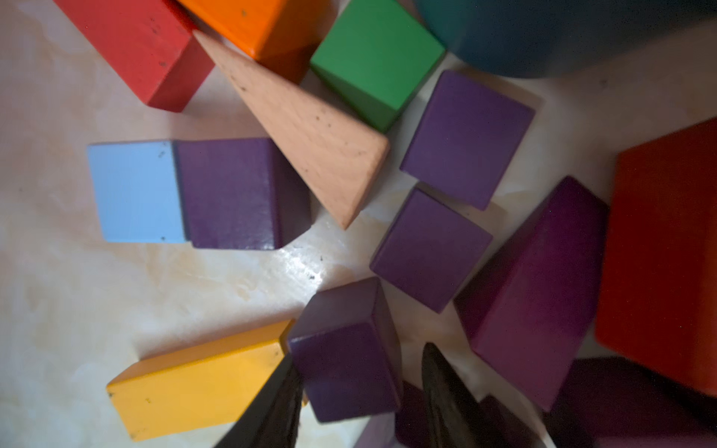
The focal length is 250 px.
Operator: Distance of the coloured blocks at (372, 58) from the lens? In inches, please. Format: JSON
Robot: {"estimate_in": 2.9}
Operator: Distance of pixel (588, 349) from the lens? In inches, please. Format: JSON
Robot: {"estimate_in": 3.8}
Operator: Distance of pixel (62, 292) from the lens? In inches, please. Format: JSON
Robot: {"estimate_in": 4.9}
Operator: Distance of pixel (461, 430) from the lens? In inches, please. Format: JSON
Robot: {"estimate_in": 2.6}
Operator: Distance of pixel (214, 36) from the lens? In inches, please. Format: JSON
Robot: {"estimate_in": 3.6}
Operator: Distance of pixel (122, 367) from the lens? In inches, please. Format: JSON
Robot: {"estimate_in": 5.0}
